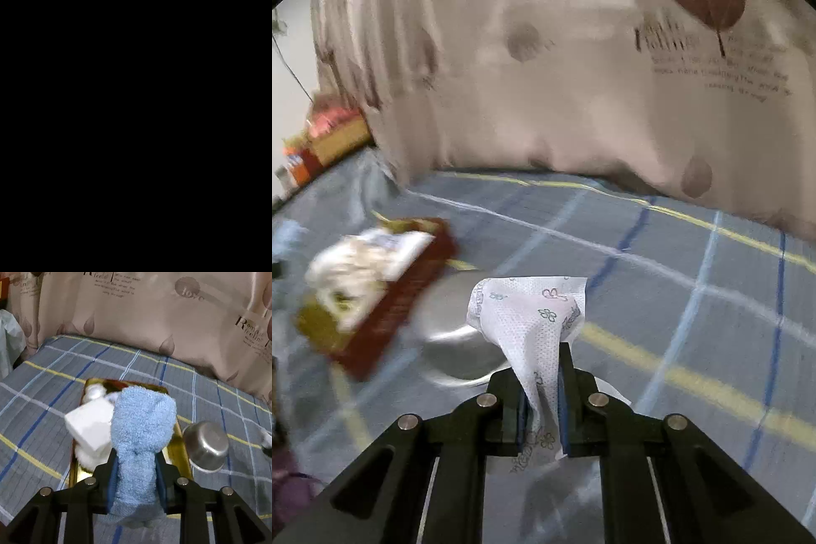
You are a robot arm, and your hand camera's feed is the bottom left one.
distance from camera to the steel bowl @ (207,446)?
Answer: 25.6 centimeters
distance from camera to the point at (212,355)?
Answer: 45.2 centimeters
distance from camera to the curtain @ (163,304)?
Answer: 37.7 centimeters
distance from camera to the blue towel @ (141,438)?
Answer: 10.2 centimeters
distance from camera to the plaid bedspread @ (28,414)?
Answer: 25.1 centimeters
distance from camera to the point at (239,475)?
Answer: 26.4 centimeters
